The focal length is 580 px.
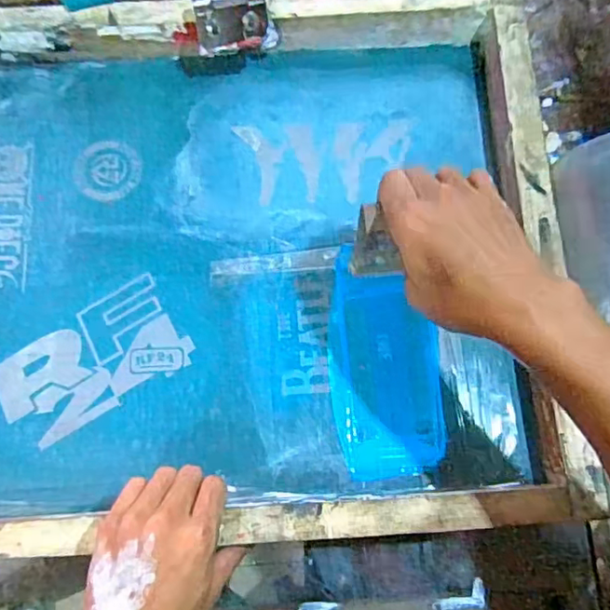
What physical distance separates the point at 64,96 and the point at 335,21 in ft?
0.81

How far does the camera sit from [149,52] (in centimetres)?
55.5

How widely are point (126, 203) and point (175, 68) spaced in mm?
142

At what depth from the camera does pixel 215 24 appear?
0.51 metres

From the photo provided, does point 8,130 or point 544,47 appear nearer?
point 8,130

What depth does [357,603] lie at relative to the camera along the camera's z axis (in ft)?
1.36

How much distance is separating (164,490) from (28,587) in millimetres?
162

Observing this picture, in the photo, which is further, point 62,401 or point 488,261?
point 62,401

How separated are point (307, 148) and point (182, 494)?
12.59 inches

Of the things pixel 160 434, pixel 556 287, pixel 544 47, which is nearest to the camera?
pixel 556 287

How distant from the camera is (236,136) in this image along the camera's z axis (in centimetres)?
53.1

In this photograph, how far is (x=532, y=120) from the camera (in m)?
0.49

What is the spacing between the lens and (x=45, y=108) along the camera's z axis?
529 mm

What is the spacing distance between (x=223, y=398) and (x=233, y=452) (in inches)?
1.70

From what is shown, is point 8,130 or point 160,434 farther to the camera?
point 8,130

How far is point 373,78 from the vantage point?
1.799 ft

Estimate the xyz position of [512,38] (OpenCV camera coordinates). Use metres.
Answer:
(0.174, -0.220, 0.524)

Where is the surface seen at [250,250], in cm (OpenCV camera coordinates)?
(-4.7, -4.1, 48.8)

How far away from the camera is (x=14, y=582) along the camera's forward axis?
1.336 feet

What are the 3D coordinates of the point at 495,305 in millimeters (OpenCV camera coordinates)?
(104, 3, 320)

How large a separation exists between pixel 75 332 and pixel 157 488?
17.0 cm

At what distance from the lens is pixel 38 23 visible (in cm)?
52.2

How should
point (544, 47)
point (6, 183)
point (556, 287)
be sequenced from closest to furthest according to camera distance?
point (556, 287), point (6, 183), point (544, 47)
